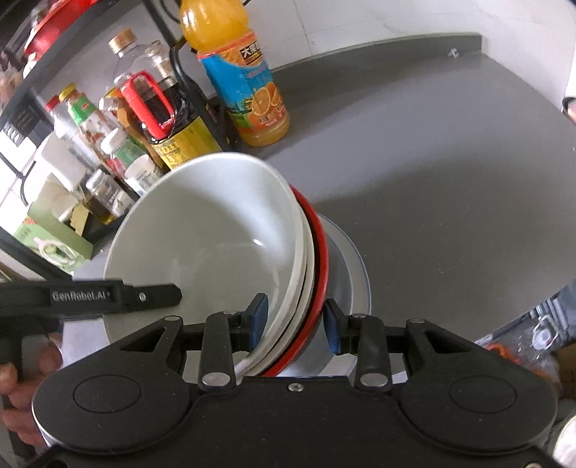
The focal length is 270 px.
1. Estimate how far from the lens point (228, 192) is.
about 17.7 centimetres
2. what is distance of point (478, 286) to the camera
about 21.2 centimetres
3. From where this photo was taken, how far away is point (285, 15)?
about 36.4 centimetres
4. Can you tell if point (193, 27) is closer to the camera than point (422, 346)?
nope
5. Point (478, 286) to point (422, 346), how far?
about 20.1 centimetres
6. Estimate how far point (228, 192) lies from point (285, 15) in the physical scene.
about 42.0 centimetres
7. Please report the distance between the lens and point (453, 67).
about 39.7 centimetres
